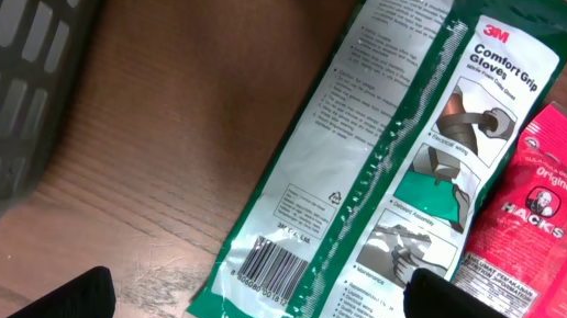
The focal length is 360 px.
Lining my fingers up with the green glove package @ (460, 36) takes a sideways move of 13.1 cm to the right.
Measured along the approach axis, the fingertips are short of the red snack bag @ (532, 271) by 8.9 cm.
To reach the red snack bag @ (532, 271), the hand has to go right.
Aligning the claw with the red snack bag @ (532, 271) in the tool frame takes 16.4 cm to the right and 7.8 cm down.
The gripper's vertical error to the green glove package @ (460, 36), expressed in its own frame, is 4.5 cm up.
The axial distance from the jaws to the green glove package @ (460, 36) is 16.8 cm.
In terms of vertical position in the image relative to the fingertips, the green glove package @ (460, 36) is further up.
